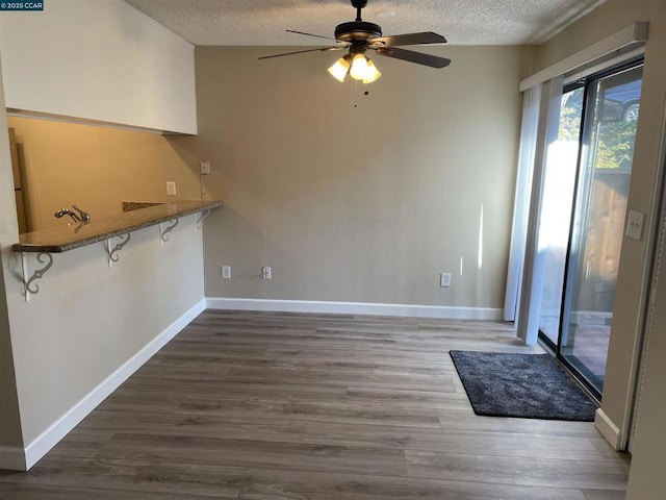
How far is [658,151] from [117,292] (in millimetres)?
3116

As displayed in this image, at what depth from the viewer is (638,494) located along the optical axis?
119 centimetres

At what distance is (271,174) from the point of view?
4.29 m

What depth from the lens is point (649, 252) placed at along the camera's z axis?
85.4 inches

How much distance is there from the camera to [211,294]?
180 inches

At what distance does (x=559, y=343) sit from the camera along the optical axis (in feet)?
11.5

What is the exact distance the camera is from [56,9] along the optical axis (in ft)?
7.54

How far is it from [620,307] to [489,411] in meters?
0.94

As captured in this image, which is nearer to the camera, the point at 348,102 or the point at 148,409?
the point at 148,409

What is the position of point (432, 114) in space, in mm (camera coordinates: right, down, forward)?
(886, -1211, 4074)

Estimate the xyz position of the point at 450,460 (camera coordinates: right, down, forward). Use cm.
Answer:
(59, 106, 229)

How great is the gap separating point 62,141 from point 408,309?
11.5 ft

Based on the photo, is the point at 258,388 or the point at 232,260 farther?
the point at 232,260

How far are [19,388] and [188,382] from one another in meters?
1.09

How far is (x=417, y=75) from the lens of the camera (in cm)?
403

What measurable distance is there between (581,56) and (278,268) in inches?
117

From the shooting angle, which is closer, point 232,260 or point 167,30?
point 167,30

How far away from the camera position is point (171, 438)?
8.04 ft

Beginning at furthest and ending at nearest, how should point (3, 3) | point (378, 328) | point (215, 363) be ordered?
point (378, 328) > point (215, 363) > point (3, 3)

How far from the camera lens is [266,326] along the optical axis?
4.12 meters

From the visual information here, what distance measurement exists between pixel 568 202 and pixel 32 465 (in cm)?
373

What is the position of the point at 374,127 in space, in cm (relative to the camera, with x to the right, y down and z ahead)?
(37, -111, 413)

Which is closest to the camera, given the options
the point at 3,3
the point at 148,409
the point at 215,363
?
the point at 3,3
